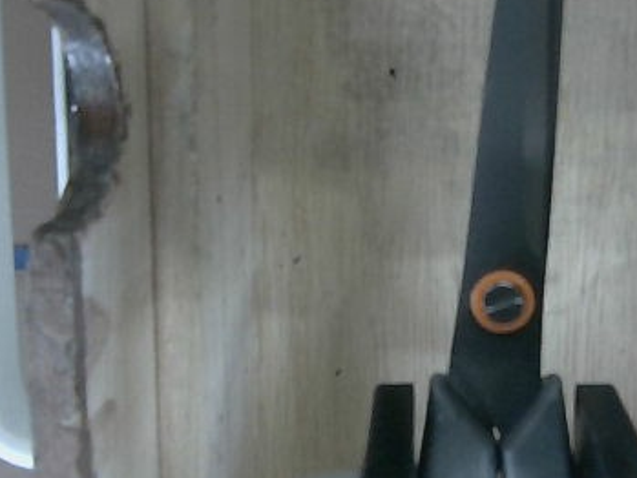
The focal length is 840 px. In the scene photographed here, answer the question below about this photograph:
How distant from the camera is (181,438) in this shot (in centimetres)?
18.8

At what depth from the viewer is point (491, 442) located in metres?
0.138

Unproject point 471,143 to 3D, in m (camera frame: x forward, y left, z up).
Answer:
(0.198, -0.036, 0.023)

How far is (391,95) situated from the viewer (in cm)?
20.0

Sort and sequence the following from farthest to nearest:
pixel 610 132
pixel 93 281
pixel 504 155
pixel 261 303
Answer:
pixel 261 303 → pixel 610 132 → pixel 93 281 → pixel 504 155

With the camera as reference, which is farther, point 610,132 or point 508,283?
point 610,132

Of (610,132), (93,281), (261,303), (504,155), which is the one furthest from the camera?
(261,303)

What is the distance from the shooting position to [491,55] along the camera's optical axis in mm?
131

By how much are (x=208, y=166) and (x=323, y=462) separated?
8.5cm

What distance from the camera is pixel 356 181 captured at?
206 millimetres

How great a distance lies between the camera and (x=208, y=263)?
189mm

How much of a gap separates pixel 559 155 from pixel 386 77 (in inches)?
1.78

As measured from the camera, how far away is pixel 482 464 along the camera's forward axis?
138mm

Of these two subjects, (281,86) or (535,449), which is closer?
(535,449)

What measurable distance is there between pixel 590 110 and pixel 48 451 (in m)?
0.133

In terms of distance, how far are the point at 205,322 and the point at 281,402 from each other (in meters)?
0.042

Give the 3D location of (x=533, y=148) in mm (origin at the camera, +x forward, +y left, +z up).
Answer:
(131, -34, 14)

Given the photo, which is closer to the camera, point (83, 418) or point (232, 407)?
point (83, 418)

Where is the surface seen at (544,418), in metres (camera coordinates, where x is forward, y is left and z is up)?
(0.136, -0.037, -0.029)

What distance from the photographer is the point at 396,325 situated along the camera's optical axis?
211 millimetres

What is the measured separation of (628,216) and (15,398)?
5.75 inches

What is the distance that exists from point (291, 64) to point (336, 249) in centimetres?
4.6

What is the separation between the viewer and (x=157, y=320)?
17.8cm
